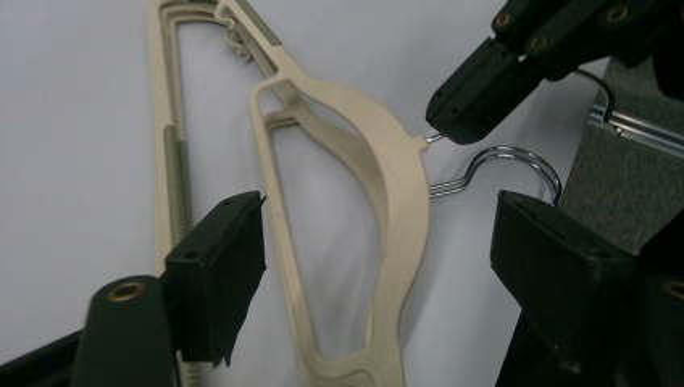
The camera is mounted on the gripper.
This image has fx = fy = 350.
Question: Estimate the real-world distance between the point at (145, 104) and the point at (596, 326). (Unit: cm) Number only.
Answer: 25.5

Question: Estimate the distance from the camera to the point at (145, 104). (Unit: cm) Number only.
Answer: 22.9

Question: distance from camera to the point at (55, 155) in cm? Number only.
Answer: 20.8

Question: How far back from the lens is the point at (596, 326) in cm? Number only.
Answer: 6.8

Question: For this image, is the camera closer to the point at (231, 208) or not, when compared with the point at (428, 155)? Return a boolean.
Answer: true

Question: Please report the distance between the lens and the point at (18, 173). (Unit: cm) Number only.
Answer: 20.2

